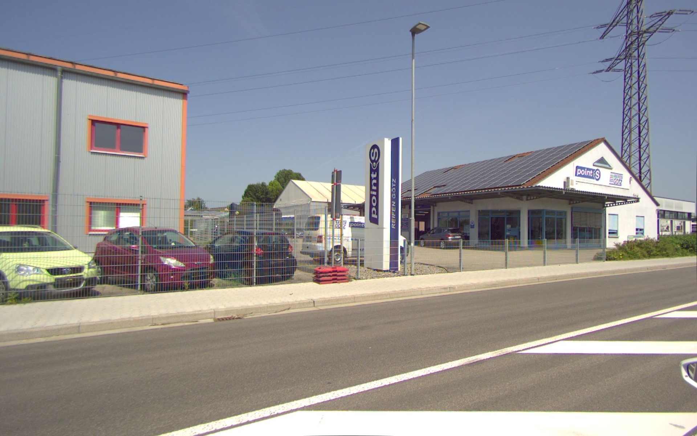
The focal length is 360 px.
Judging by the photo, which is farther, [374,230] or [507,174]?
[507,174]

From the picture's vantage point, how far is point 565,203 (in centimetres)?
2688

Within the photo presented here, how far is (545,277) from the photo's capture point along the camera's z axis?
38.9ft

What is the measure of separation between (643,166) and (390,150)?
42169mm

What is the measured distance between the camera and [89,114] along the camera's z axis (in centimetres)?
1414

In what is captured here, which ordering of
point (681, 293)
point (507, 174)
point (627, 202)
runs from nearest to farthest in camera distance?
1. point (681, 293)
2. point (507, 174)
3. point (627, 202)

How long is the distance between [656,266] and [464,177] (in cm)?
1839

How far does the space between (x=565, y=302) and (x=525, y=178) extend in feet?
65.3

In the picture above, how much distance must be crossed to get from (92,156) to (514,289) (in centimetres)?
1588

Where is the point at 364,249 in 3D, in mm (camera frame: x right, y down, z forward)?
(497, 1009, 13150)

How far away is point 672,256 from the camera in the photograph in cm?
1918

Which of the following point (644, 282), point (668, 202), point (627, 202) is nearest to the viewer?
point (644, 282)

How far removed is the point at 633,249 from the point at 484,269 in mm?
12926

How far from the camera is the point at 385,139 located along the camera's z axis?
12.5m

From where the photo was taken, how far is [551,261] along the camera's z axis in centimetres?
1532

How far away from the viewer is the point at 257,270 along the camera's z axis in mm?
9321

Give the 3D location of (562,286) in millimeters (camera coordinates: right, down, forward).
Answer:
(5723, 1720, 9667)

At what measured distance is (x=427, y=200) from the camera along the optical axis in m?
31.8

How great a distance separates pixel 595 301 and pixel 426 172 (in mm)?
36870

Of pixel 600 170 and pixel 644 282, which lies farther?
pixel 600 170

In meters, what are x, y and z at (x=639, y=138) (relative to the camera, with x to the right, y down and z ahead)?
(33.63, -9.18, 41.70)

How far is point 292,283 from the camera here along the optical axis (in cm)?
906

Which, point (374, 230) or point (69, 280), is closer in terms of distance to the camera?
point (69, 280)
